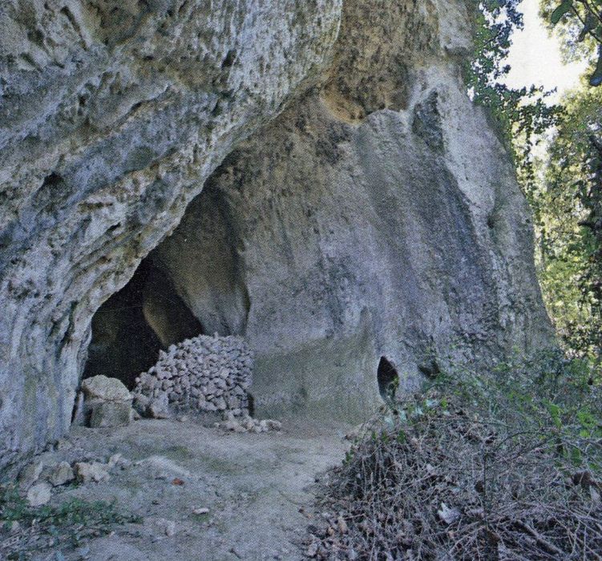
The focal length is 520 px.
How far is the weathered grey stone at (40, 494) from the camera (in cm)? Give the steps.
Opposite edges: (26, 494), (51, 494)
Physical size: about 14.2 cm
Size in the image = 51 - 26 = 25 px
Depth = focal length * physical size / size in the image = 520 * 14.2 / 25 = 295.4 cm
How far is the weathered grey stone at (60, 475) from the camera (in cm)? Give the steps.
Opposite edges: (51, 484), (71, 466)
Physical size: about 16.7 cm
Size in the image = sqrt((71 - 51)^2 + (484 - 466)^2) = 27 px
Depth = focal length * physical size / size in the image = 520 * 16.7 / 27 = 321.6 cm
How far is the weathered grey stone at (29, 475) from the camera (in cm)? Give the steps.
Opposite edges: (41, 460), (20, 487)
Physical size: about 21.2 cm
Size in the image = sqrt((41 - 20)^2 + (487 - 460)^2) = 34 px
Depth = focal length * physical size / size in the image = 520 * 21.2 / 34 = 324.2 cm
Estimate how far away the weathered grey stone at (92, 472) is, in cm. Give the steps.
Opposite edges: (75, 472), (108, 472)
Physical size: about 20.7 cm
Size in the image = 108 - 75 = 33 px
Depth = focal length * physical size / size in the image = 520 * 20.7 / 33 = 326.2 cm
